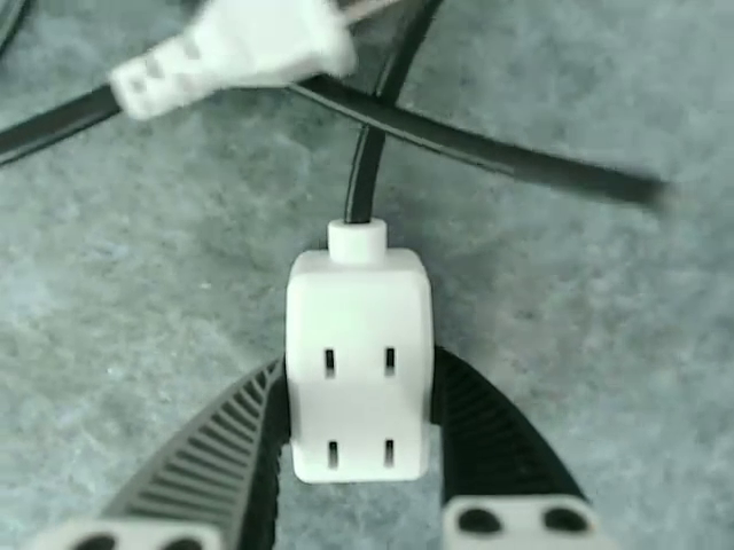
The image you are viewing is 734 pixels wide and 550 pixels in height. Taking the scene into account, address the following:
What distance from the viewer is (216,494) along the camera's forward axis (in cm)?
8.0

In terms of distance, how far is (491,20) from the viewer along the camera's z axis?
0.10 meters

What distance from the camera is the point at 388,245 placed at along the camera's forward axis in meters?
0.11

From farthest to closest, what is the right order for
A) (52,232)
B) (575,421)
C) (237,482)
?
(575,421) > (52,232) > (237,482)

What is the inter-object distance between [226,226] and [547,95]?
0.230ft

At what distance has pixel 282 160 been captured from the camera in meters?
0.10

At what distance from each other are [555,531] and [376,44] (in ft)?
0.28

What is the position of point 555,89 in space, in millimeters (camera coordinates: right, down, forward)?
(37, -36, 102)

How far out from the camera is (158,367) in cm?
12.2

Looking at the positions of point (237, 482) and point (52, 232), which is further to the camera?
point (52, 232)

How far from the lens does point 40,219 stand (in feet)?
0.35

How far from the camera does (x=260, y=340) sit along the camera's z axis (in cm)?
12.0

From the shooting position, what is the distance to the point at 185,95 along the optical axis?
0.290ft

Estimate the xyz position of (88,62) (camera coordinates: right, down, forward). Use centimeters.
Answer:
(-5.1, -4.0, 9.6)

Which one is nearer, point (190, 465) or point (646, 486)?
point (190, 465)

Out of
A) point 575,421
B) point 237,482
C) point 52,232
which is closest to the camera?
point 237,482

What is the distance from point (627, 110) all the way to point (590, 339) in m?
0.05

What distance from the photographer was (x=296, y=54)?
0.09 metres

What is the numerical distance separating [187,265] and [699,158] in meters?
0.11

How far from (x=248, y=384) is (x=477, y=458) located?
0.05 metres

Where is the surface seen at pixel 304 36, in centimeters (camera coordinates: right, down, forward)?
(-1.0, -3.9, 8.4)

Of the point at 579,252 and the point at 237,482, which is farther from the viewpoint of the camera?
the point at 579,252

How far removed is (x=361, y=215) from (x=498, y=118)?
33 mm
